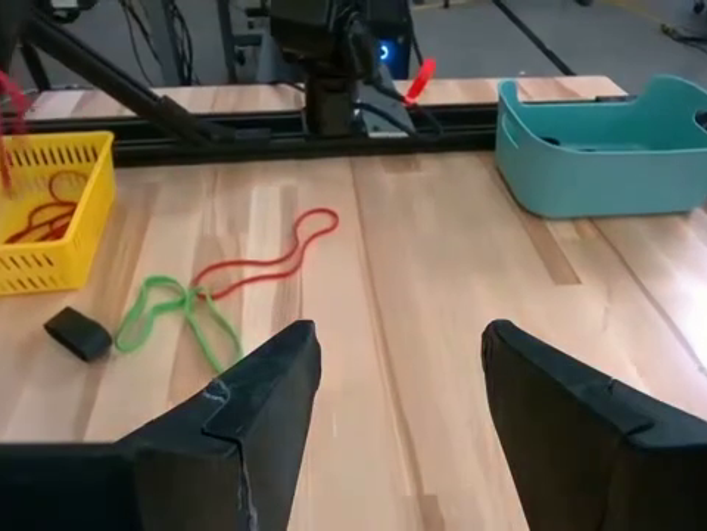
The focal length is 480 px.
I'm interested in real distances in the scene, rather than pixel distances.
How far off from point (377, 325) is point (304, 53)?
0.869 ft

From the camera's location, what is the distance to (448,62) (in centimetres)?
278.9

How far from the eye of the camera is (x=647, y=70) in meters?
2.75

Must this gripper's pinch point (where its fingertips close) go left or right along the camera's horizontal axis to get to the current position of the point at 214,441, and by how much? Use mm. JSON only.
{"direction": "left", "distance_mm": 29}

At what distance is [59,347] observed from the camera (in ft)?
1.07

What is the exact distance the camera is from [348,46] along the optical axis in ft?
1.41

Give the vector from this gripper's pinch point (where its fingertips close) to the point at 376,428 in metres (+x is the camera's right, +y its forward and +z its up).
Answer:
(0.001, 0.178, -0.079)

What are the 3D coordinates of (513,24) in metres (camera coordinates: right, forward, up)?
(1.125, 3.322, 1.694)

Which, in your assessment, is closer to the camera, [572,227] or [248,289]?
[248,289]

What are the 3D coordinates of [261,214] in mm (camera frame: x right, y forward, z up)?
(-82, 433, 46)

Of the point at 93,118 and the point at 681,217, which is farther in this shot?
the point at 93,118

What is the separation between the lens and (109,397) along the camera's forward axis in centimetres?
29.9

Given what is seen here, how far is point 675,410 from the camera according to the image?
0.216ft

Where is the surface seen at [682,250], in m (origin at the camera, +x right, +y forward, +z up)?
(0.283, 0.404, 0.013)

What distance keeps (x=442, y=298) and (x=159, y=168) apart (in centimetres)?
31.4

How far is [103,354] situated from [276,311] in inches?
4.61

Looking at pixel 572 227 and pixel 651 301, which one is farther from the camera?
pixel 572 227

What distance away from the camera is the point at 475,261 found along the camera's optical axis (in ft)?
1.28

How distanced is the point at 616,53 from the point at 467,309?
10.852 feet

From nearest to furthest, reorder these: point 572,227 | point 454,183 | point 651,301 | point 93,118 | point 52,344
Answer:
point 52,344, point 651,301, point 572,227, point 454,183, point 93,118

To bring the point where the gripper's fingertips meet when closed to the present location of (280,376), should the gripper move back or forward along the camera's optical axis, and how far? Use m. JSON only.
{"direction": "back", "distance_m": 0.033}

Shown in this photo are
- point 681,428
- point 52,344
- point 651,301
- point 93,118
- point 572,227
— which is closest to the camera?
point 681,428

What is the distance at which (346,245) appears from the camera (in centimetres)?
40.5

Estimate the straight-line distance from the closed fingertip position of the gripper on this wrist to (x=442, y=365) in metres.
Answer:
0.22

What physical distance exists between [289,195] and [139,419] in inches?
9.39

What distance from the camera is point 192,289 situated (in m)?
0.37

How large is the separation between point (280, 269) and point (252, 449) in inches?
12.83
